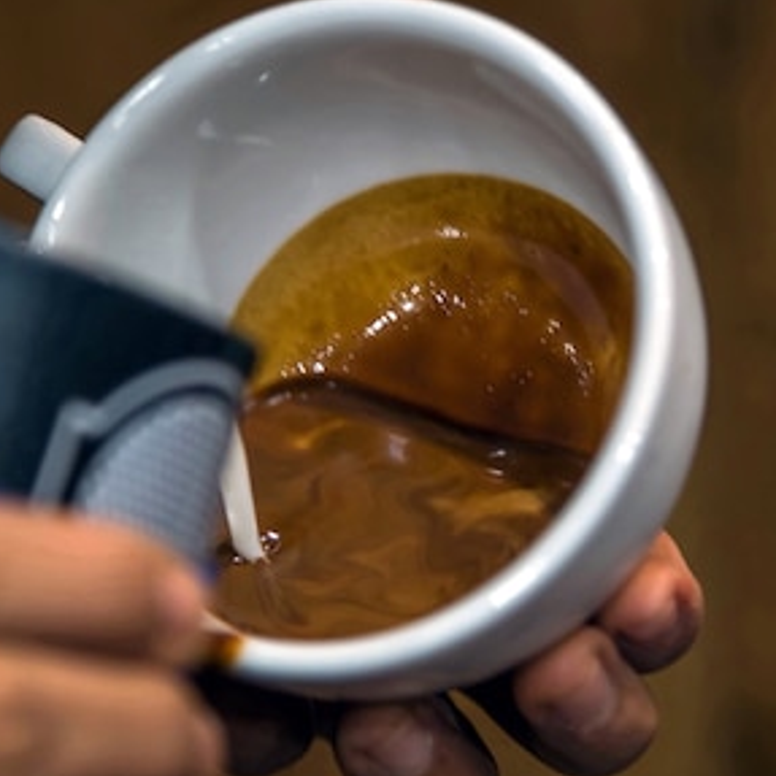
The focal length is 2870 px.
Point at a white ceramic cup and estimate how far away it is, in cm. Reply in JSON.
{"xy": [339, 144], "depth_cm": 46.4}
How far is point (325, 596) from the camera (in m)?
0.444
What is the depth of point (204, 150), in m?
0.450
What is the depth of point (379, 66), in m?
0.445
